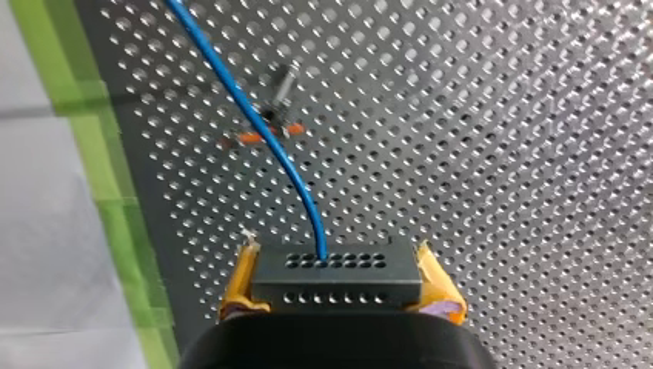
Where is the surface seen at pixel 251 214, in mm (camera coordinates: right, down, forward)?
(-72, 16, 437)

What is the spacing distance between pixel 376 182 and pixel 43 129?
0.294 metres

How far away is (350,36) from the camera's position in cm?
36.5

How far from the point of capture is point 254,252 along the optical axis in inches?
5.03

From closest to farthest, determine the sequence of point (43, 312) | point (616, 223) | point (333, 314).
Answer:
point (333, 314)
point (616, 223)
point (43, 312)

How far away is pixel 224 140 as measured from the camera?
1.325 ft

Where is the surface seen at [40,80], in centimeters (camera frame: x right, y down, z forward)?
(-23.8, -9.7, 38.5)

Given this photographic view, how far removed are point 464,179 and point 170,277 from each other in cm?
30.1

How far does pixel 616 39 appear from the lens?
0.363 meters

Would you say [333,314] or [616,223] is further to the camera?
[616,223]

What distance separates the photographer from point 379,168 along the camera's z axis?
1.352 ft

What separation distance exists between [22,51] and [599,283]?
56.2 cm

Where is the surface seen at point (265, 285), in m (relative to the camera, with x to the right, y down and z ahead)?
(-0.015, 0.021, 0.111)

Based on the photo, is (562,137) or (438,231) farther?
(438,231)

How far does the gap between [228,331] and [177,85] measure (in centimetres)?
34.2

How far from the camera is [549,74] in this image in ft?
1.232

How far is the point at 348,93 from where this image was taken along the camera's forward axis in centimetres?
38.5

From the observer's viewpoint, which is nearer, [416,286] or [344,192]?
[416,286]

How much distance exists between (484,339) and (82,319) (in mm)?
428

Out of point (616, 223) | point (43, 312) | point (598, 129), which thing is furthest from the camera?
point (43, 312)

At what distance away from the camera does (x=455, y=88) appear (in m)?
0.382

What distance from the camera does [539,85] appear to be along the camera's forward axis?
1.253ft
